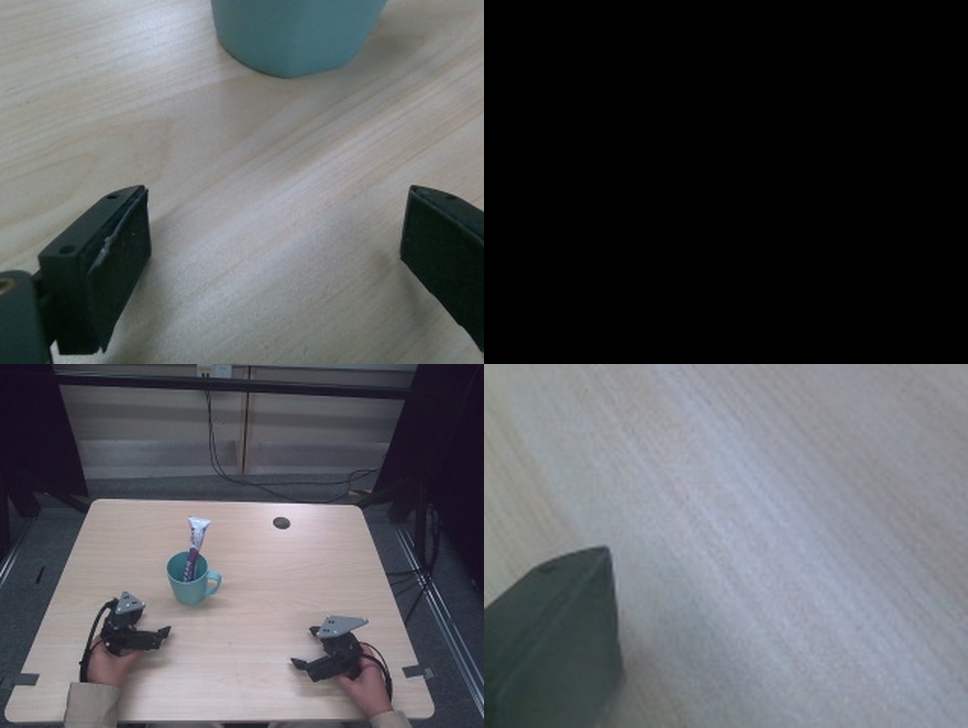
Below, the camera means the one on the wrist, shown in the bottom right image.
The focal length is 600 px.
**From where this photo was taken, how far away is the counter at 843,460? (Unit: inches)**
4.7

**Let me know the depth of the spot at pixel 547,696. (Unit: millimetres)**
71

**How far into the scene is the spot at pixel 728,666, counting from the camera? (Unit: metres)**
0.102

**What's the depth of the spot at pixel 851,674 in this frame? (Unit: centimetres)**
9.9

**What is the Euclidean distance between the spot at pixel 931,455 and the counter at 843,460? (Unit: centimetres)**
1.8

